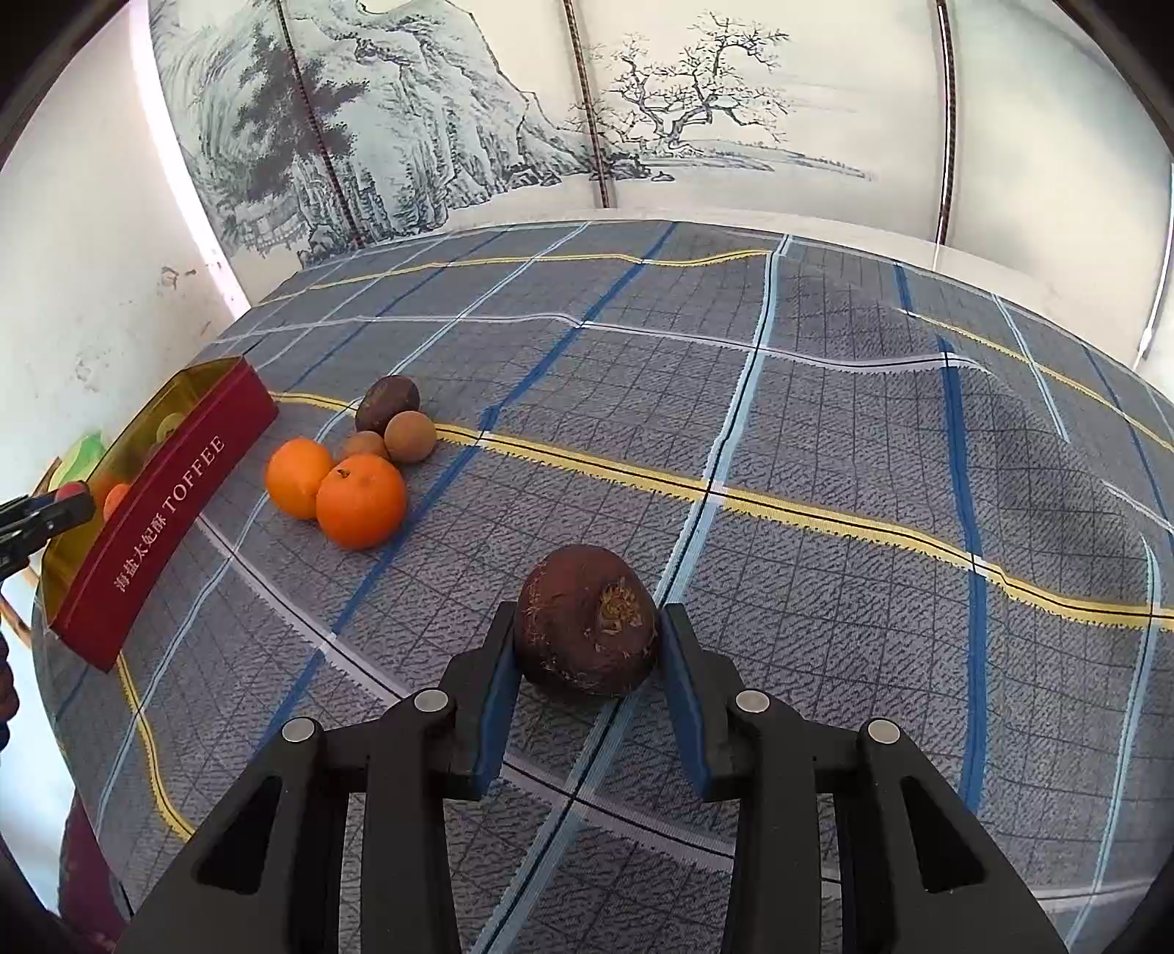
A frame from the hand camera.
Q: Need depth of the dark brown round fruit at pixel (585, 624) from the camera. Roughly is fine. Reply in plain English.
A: It's roughly 98 millimeters from the lens.
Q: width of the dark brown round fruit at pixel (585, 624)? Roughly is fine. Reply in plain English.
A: Maybe 33 millimeters.
